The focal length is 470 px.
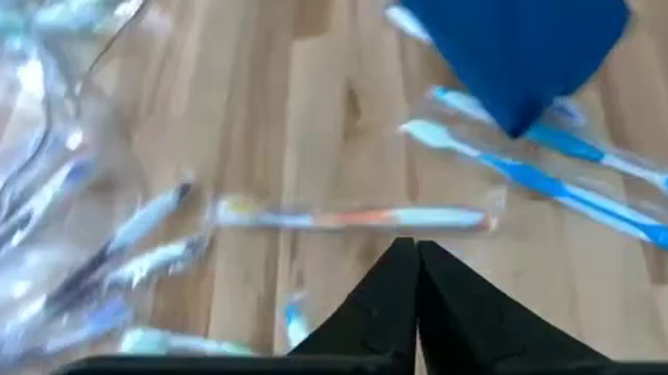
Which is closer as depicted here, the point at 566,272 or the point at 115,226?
the point at 566,272

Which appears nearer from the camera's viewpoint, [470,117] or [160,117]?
[470,117]

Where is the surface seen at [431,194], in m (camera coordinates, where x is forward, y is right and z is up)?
(0.307, 0.065, -0.004)

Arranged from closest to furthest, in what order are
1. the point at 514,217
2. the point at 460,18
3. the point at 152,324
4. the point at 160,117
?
the point at 514,217
the point at 152,324
the point at 460,18
the point at 160,117

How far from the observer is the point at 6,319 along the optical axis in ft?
1.152

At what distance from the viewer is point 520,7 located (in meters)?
0.347

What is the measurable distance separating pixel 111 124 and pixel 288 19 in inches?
6.85

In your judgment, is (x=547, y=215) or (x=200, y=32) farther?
(x=200, y=32)

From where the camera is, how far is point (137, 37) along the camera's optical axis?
0.453 meters

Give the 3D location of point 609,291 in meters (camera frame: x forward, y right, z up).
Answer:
(0.254, 0.156, -0.059)

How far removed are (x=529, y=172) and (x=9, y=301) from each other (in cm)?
37.4

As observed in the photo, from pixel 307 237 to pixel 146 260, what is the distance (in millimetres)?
115

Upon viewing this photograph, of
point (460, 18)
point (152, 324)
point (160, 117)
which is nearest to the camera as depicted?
point (152, 324)

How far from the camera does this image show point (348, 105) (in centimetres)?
35.6

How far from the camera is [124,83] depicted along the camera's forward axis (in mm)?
429

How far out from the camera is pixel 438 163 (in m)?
0.315

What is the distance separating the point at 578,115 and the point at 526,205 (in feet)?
0.224

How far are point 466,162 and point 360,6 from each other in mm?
174

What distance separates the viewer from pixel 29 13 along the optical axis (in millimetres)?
467

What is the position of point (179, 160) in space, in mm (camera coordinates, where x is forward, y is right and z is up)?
(375, -119, 21)

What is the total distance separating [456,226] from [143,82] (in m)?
0.300

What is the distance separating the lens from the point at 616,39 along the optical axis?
31.6 centimetres

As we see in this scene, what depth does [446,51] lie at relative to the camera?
33.0 cm
